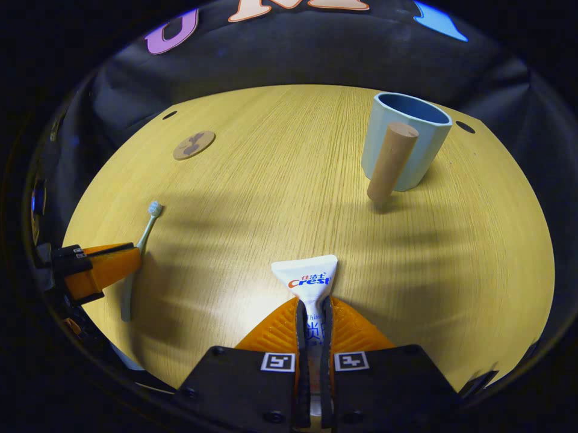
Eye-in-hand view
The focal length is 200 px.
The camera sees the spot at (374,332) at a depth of 79 millimeters.
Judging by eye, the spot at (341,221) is 174 millimeters from the camera.
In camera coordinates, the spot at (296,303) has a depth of 119 millimeters.
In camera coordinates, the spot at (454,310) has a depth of 104 millimeters.
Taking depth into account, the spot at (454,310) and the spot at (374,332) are 108 millimeters apart.
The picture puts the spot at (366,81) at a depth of 385 millimeters.
